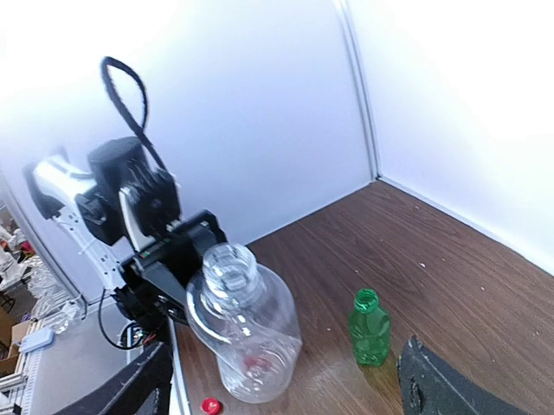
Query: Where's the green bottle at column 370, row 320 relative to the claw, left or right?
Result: The green bottle at column 370, row 320? right.
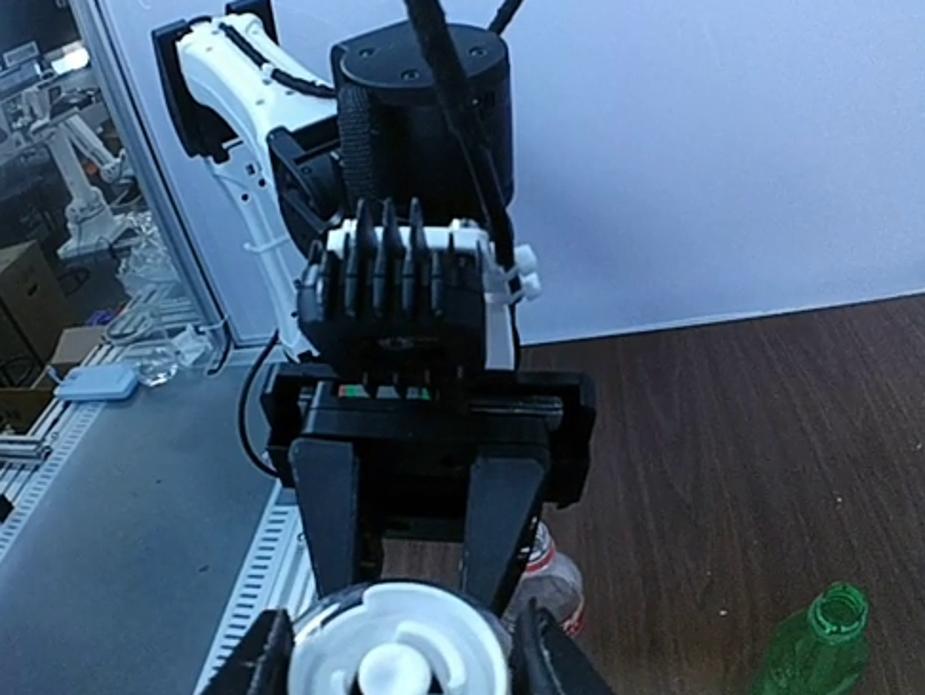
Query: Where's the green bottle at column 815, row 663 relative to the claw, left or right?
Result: The green bottle at column 815, row 663? right.
